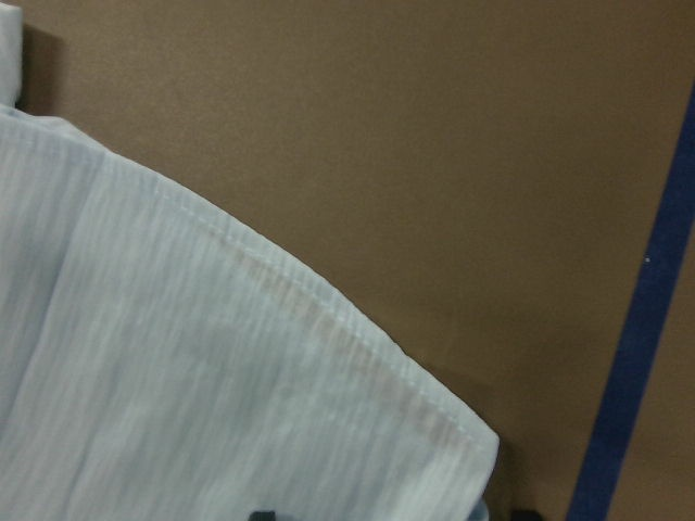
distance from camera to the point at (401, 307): 154 mm
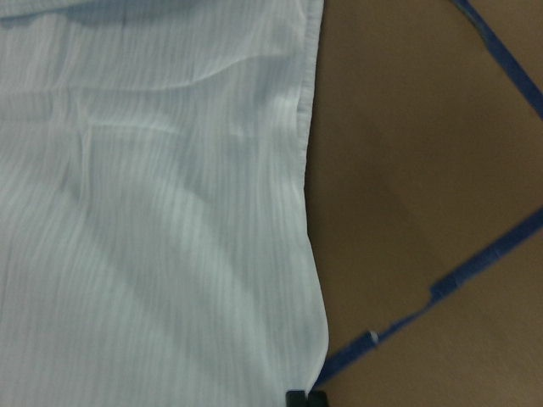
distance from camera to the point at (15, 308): 224 mm
